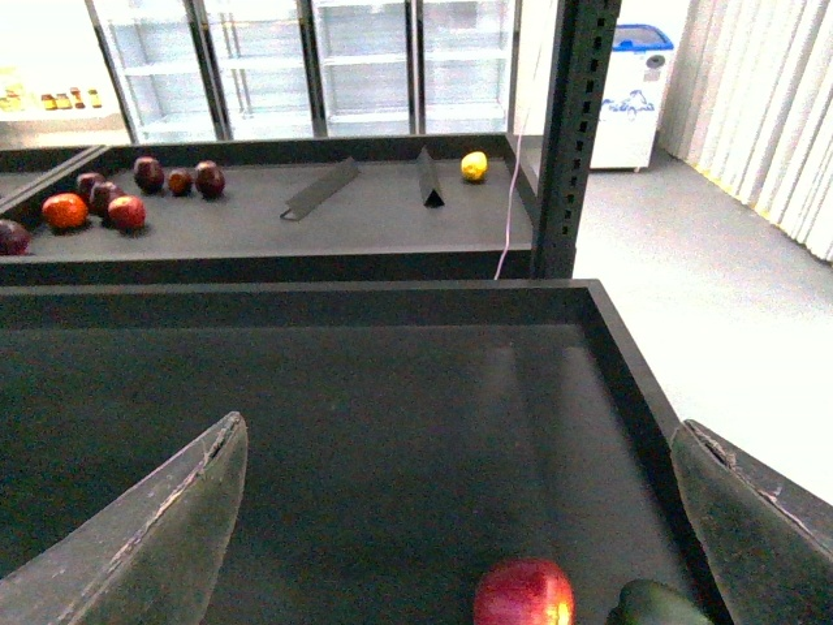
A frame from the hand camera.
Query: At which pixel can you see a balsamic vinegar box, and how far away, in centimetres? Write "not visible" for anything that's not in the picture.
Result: not visible
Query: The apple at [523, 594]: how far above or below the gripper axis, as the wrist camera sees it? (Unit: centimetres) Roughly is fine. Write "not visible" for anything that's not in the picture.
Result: down by 32
